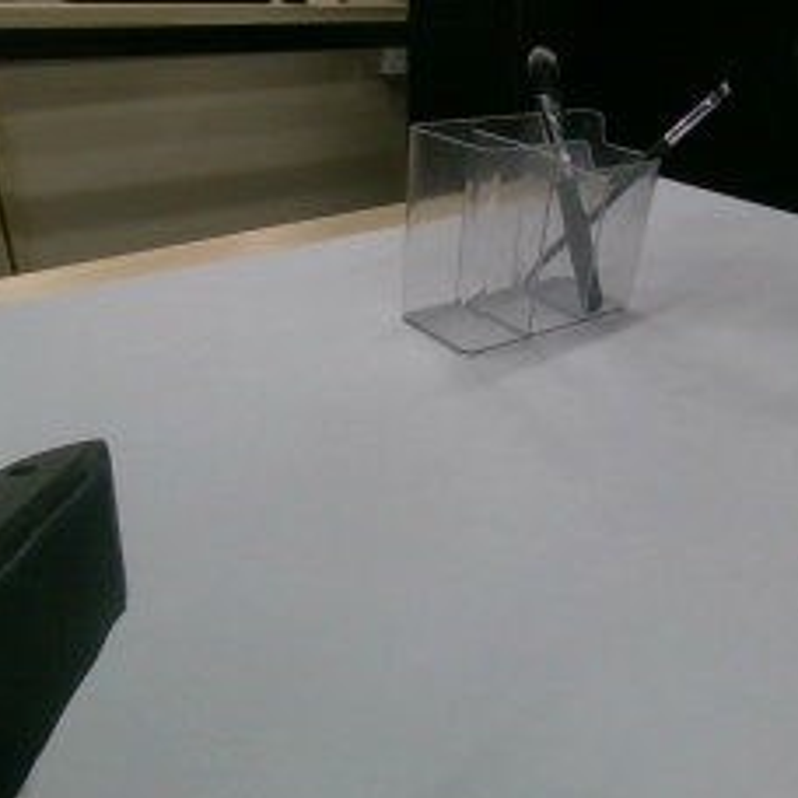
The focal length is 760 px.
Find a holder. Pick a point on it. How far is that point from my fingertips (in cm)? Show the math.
Where the fingertips would meet: pixel (458, 471), depth: about 11.4 cm
Holder: pixel (530, 211), depth: about 35.5 cm
Forward = object depth - fingertip depth = 35.5 - 11.4 = 24.1 cm
Right of the fingertips: about 5.4 cm
Down from the fingertips: about -10.5 cm
Straight-line distance = sqrt(forward^2 + right^2 + down^2) = sqrt(24.1^2 + 5.4^2 + (-10.5)^2) = 26.8 cm
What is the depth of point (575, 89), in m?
1.14
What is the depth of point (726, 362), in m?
0.39
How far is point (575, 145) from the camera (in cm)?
40.9
